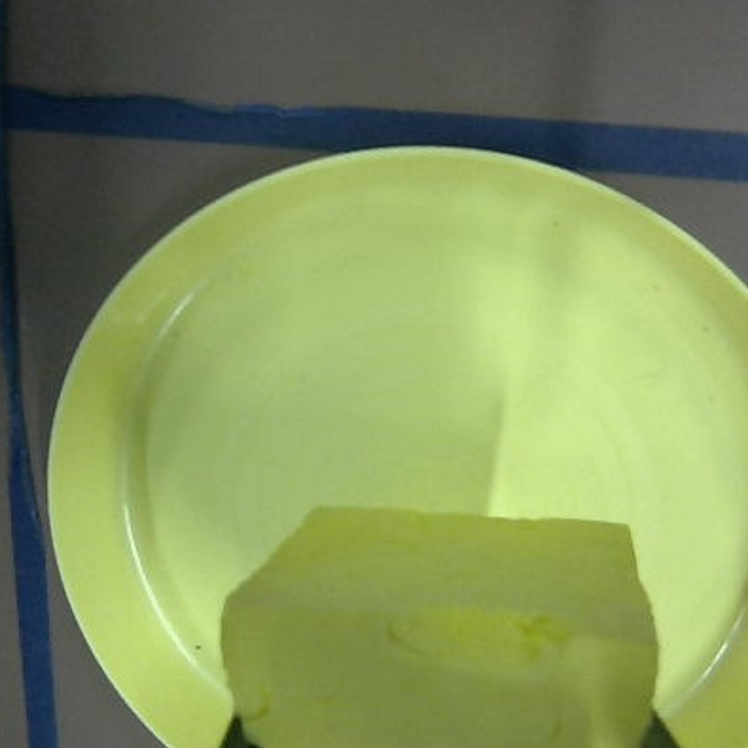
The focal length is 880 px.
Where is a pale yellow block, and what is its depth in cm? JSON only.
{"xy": [449, 695], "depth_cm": 12.1}
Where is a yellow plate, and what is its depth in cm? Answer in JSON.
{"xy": [141, 516], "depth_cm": 23.8}
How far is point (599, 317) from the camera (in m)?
0.202
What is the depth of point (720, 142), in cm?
18.9
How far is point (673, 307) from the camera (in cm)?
19.8
